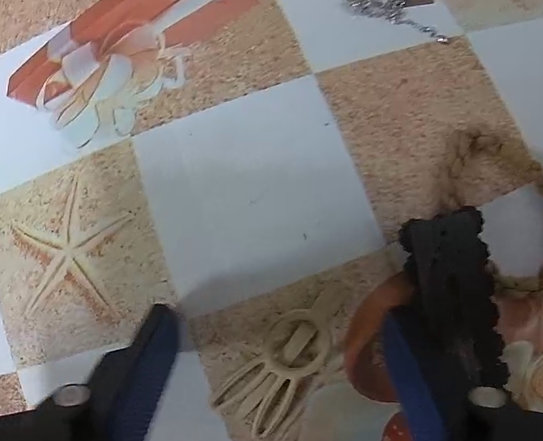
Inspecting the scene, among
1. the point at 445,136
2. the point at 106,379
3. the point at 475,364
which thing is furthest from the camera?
the point at 445,136

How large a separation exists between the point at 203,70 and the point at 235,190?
4.6 centimetres

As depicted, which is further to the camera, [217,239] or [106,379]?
[217,239]

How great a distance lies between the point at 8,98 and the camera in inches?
5.61

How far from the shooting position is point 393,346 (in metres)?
0.10

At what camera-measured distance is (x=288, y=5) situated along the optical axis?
0.484ft

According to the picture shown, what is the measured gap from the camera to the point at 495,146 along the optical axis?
0.444 ft

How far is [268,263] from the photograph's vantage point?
0.423ft

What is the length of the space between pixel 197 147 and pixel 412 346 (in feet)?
0.29

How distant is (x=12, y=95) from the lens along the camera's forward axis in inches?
5.62

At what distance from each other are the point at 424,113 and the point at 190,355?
0.11 metres

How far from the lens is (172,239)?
131mm

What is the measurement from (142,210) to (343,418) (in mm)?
91

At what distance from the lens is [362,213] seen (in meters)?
0.13

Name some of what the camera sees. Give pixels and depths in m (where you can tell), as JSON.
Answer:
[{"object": "desk", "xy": [247, 174], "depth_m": 0.135}, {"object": "braided tan bracelet", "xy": [524, 208]}, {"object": "silver chain", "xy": [385, 2]}, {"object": "long black hair clip", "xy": [454, 284], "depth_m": 0.117}]

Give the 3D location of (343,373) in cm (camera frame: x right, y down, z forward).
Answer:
(2.1, 4.6, 12.2)

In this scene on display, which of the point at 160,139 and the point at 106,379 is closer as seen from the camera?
the point at 106,379

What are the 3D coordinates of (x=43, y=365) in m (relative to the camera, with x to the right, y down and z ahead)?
(-0.077, 0.049, 0.123)
